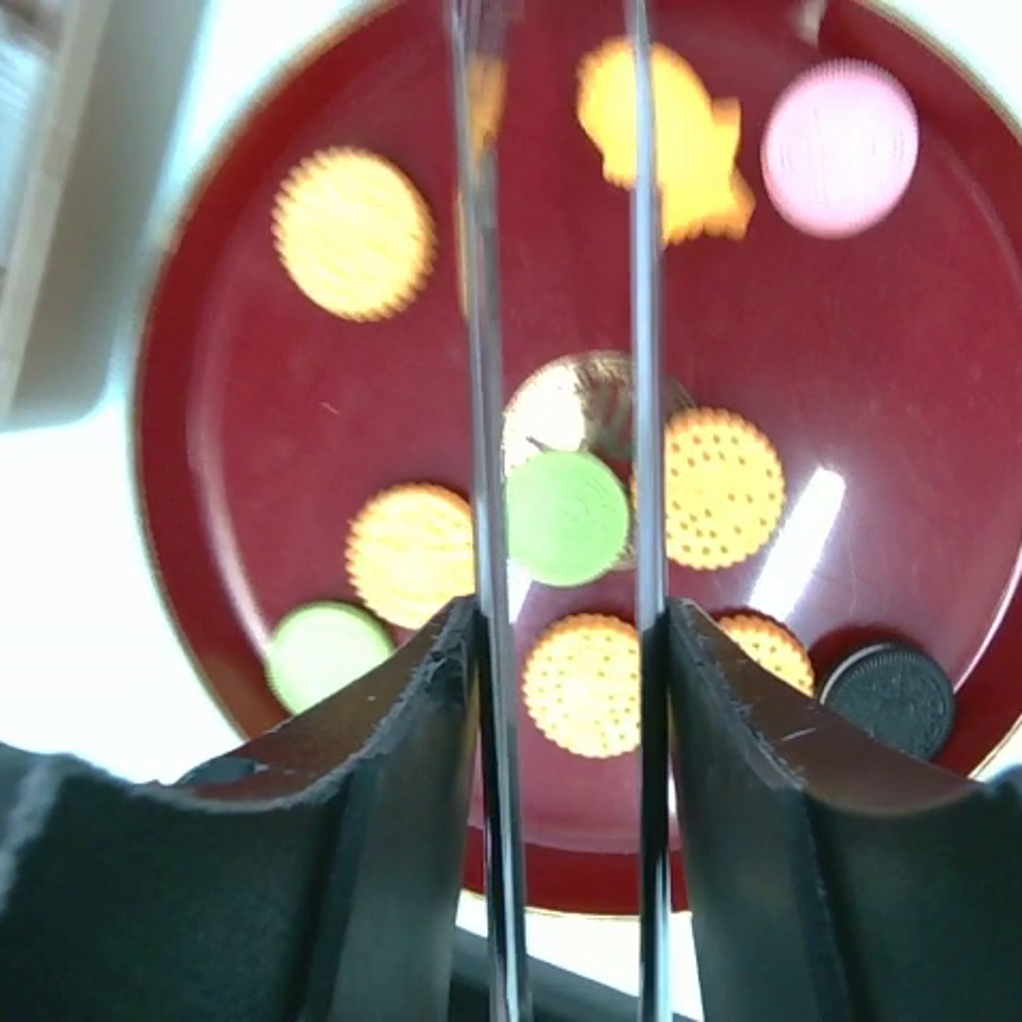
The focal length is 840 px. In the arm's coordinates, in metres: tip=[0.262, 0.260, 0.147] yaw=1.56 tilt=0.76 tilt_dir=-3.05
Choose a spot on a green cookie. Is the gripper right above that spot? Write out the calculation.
Green cookie: at (565, 501)
Where the gripper would land: (613, 519)
Offset right in the image ≈ -0.015 m
Offset up in the image ≈ 0.006 m
Image right, in the arm's axes = (cos(yaw), sin(yaw)) = (cos(1.56), sin(1.56)) = (0.011, 1.000)
Image up, in the arm's axes = (-sin(yaw), cos(yaw)) = (-1.000, 0.011)
Move = offset right * image right + offset up * image up = -0.015 * (0.011, 1.000) + 0.006 * (-1.000, 0.011) = (-0.006, -0.015) m
Goal = tip + move = (0.262, 0.260) + (-0.006, -0.015) = (0.256, 0.245) m
Distance to move = sqrt((-0.006)^2 + (-0.015)^2) = 0.016 m
Lined up (within 0.02 m)? 0.016 < 0.02, so yes
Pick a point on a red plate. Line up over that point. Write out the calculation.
Red plate: at (920, 360)
Where the gripper would land: (613, 519)
Offset right in the image ≈ 0.095 m
Offset up in the image ≈ 0.050 m
Image right, in the arm's axes = (cos(yaw), sin(yaw)) = (cos(1.56), sin(1.56)) = (0.011, 1.000)
Image up, in the arm's axes = (-sin(yaw), cos(yaw)) = (-1.000, 0.011)
Move = offset right * image right + offset up * image up = 0.095 * (0.011, 1.000) + 0.050 * (-1.000, 0.011) = (-0.049, 0.096) m
Goal = tip + move = (0.262, 0.260) + (-0.049, 0.096) = (0.213, 0.356) m
Distance to move = sqrt((-0.049)^2 + 0.096^2) = 0.108 m
Lined up before moving (within 0.02 m)? 0.108 >= 0.02, so no
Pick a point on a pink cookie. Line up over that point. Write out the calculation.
Pink cookie: at (839, 143)
Where the gripper would land: (613, 519)
Offset right in the image ≈ 0.067 m
Offset up in the image ≈ 0.113 m
Image right, in the arm's axes = (cos(yaw), sin(yaw)) = (cos(1.56), sin(1.56)) = (0.011, 1.000)
Image up, in the arm's axes = (-sin(yaw), cos(yaw)) = (-1.000, 0.011)
Move = offset right * image right + offset up * image up = 0.067 * (0.011, 1.000) + 0.113 * (-1.000, 0.011) = (-0.112, 0.068) m
Goal = tip + move = (0.262, 0.260) + (-0.112, 0.068) = (0.150, 0.328) m
Distance to move = sqrt((-0.112)^2 + 0.068^2) = 0.131 m
Lined up before moving (within 0.02 m)? 0.131 >= 0.02, so no
